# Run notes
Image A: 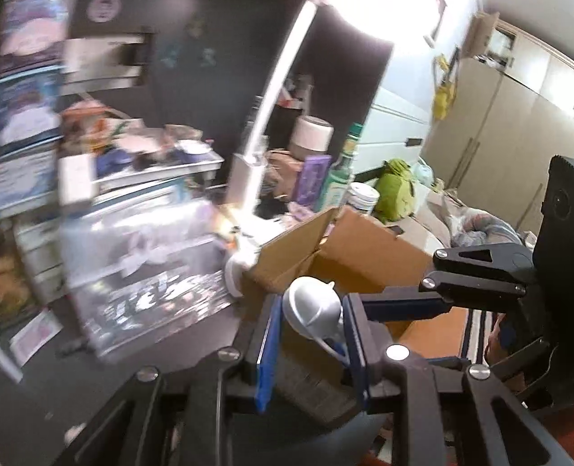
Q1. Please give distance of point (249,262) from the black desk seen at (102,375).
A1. Around 26.0 centimeters

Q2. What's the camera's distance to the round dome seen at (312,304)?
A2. Around 11.6 centimeters

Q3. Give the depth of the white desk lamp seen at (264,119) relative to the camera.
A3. Around 45.3 centimeters

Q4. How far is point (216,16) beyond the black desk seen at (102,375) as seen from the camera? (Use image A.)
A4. Around 15.0 centimeters

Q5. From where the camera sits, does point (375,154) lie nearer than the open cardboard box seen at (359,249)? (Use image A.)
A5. No

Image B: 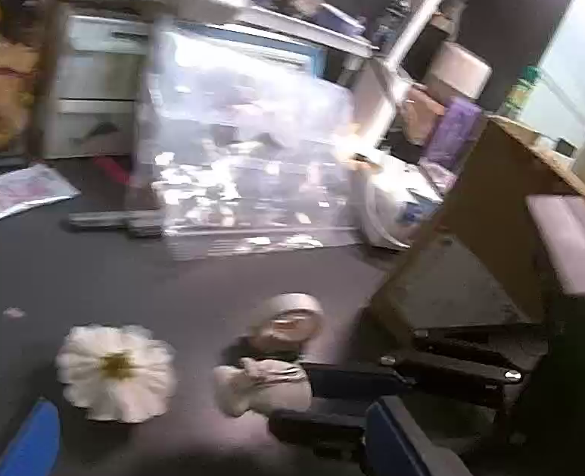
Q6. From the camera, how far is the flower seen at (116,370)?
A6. Around 19.9 centimeters

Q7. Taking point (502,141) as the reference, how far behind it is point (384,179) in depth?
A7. Around 19.8 centimeters

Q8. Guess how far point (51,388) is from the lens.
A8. Around 20.0 centimeters

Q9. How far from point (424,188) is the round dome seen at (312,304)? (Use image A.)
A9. Around 192.4 centimeters

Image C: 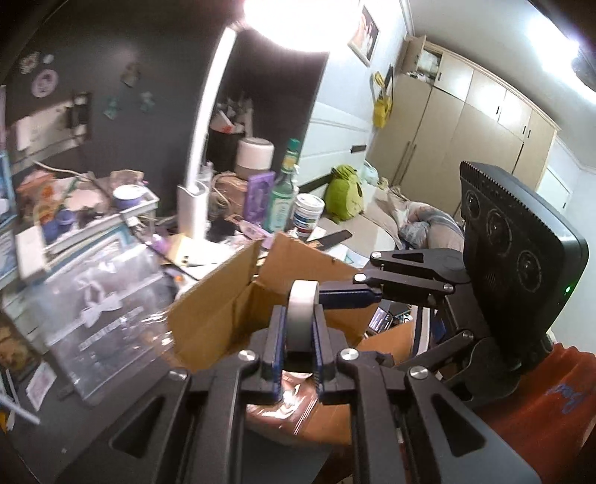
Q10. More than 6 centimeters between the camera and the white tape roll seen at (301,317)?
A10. Yes

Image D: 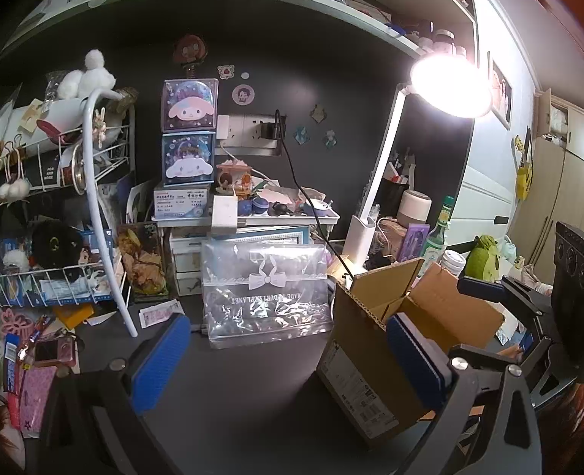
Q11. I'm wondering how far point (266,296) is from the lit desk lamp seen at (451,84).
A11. Around 49.5 centimeters

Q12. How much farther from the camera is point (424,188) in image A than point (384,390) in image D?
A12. 157.3 centimeters

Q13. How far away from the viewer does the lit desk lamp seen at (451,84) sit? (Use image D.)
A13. Around 26.4 centimeters

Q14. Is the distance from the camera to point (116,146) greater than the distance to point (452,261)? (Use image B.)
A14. Yes

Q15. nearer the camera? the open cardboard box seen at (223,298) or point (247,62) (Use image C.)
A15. The open cardboard box seen at (223,298)

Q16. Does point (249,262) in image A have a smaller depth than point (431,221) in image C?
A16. Yes

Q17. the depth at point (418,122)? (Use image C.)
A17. Around 191.9 centimeters

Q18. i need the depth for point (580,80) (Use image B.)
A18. Around 136.8 centimeters

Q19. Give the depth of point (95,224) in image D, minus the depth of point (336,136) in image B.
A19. -24.5 centimeters

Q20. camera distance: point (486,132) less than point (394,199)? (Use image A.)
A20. No

